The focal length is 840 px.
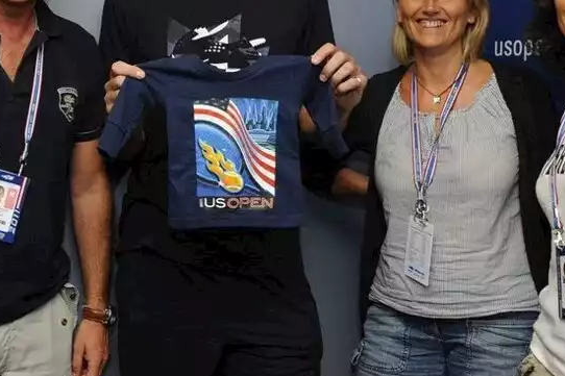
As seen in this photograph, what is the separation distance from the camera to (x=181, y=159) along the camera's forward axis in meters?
1.99

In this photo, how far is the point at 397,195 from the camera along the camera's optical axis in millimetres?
2263

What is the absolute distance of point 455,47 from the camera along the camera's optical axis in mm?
2302

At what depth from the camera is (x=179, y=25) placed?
85.6 inches

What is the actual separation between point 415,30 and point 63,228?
42.0 inches

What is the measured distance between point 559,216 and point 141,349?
1.06 meters

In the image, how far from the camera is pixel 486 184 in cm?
217

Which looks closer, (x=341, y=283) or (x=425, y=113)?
(x=425, y=113)

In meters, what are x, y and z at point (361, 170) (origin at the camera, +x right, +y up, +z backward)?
(0.23, 0.06, -2.57)

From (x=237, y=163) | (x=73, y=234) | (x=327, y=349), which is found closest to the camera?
(x=237, y=163)

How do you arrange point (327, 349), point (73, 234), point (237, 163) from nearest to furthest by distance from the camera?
1. point (237, 163)
2. point (73, 234)
3. point (327, 349)

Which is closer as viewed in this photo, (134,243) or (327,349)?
(134,243)

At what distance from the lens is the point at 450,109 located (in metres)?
2.23

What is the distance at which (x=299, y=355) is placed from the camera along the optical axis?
2.22 meters

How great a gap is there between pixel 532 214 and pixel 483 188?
0.15 metres

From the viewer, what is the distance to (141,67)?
2022 millimetres

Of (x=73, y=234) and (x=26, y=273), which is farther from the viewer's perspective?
(x=73, y=234)

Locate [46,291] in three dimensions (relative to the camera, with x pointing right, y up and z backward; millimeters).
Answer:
(-594, -260, -2083)

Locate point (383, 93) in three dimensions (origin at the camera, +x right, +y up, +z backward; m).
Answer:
(0.28, 0.27, -2.38)

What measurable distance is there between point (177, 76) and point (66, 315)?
70cm

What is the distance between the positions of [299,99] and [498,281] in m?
0.67

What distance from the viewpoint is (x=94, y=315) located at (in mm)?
2316

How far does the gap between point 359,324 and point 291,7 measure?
4.05 feet
